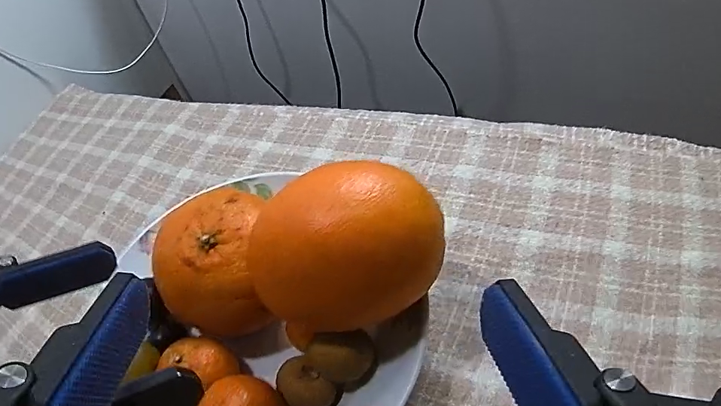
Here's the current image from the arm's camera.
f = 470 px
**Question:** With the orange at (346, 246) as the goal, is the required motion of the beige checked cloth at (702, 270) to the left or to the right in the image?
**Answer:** left

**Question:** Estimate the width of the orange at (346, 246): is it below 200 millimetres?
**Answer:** yep

